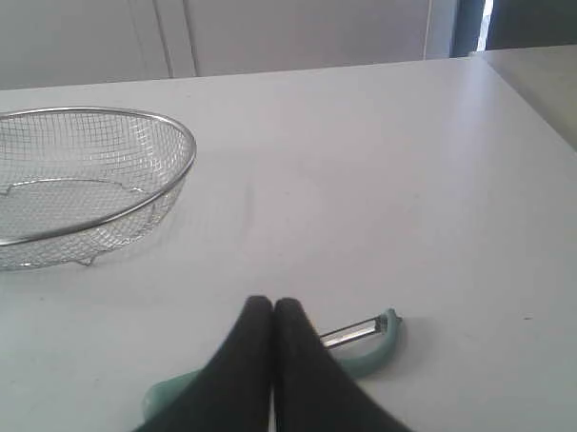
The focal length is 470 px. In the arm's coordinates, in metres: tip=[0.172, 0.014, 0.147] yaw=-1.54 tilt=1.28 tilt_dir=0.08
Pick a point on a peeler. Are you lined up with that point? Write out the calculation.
Peeler: pixel (375, 344)
Going straight down, the gripper lands: below the image
Gap right in the image ≈ 0.045 m
Gap up in the image ≈ 0.107 m
Image right, in the arm's axes = (cos(yaw), sin(yaw)) = (cos(-1.54), sin(-1.54)) = (0.031, -1.000)
Image up, in the arm's axes = (-sin(yaw), cos(yaw)) = (1.000, 0.031)
Move = gap right · image right + gap up · image up = 0.045 · (0.031, -1.000) + 0.107 · (1.000, 0.031) = (0.108, -0.042) m
New position = tip + move = (0.172, 0.014) + (0.108, -0.042) = (0.280, -0.028) m
Distance to move = √(0.108² + (-0.042)²) = 0.116 m
Lined up (within 0.02 m)? 0.116 ≥ 0.02, so no
